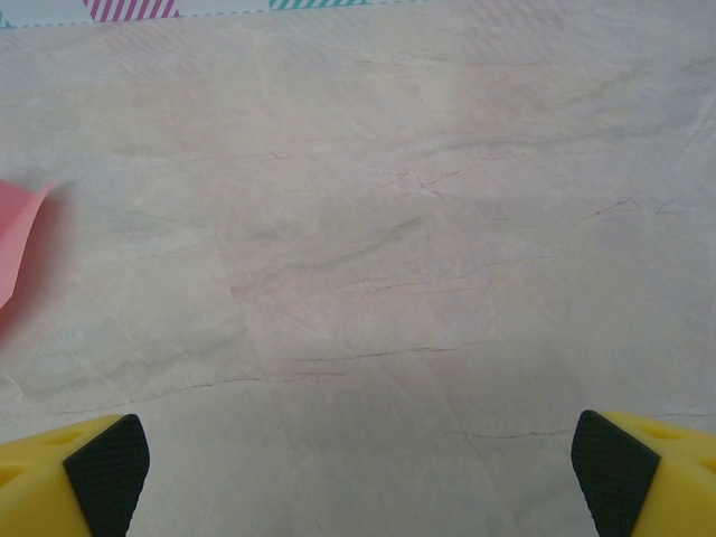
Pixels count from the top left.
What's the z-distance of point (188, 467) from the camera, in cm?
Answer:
Approximately 15.3 cm
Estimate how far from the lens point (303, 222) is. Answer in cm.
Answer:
Approximately 22.0 cm
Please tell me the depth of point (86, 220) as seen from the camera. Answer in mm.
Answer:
Approximately 236 mm
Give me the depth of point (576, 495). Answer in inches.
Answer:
Approximately 5.4 in
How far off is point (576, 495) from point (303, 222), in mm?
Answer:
Approximately 158 mm
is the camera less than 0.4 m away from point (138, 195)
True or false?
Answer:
True
